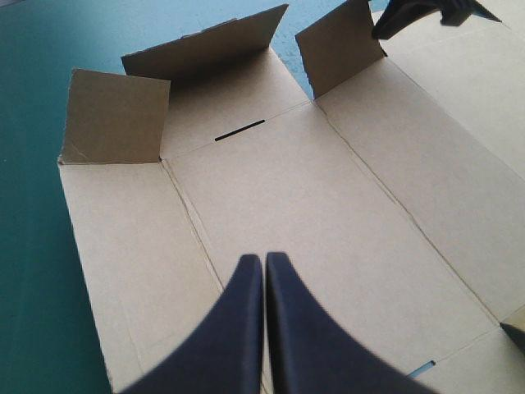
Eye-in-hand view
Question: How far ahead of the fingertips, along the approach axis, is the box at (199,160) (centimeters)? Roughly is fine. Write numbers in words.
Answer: Twenty-nine centimetres.

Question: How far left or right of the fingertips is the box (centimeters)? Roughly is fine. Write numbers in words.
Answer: Six centimetres left.

